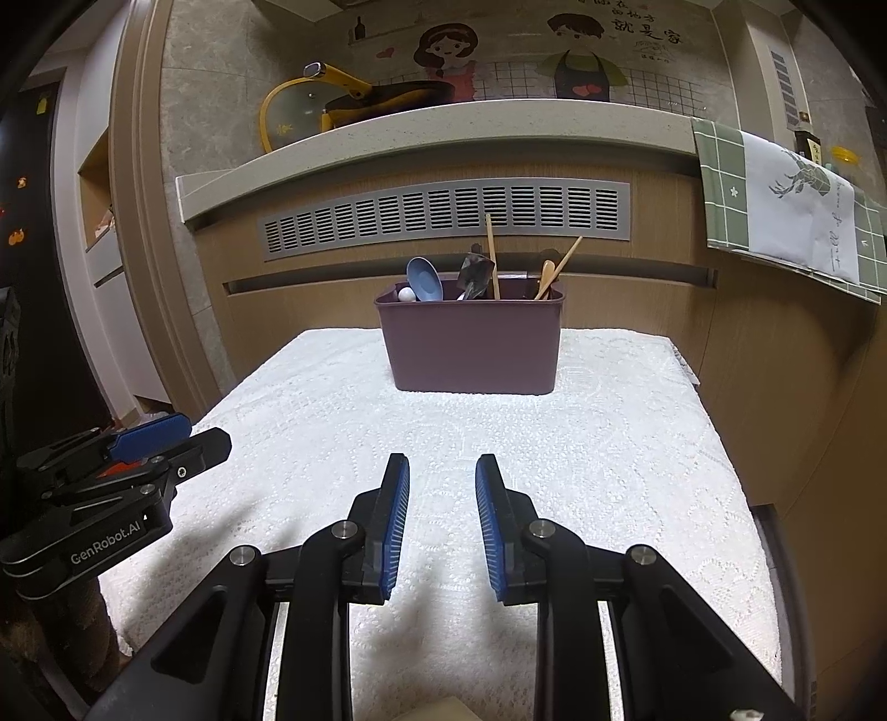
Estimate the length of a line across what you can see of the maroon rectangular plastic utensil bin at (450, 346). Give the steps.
True span: about 17.8 cm
Edge pixels: (383, 333), (559, 337)
Span in pixels = sqrt((559 - 383)^2 + (337 - 333)^2) = 176 px
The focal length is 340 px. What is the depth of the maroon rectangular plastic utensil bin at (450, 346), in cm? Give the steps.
Depth = focal length * true span / span in pixels = 340 * 17.8 / 176 = 34.4 cm
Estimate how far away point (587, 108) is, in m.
0.289
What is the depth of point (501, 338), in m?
0.323
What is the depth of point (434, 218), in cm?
43.7
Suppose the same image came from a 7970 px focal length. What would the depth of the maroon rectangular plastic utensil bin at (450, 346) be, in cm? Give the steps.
Depth = focal length * true span / span in pixels = 7970 * 17.8 / 176 = 806.1 cm
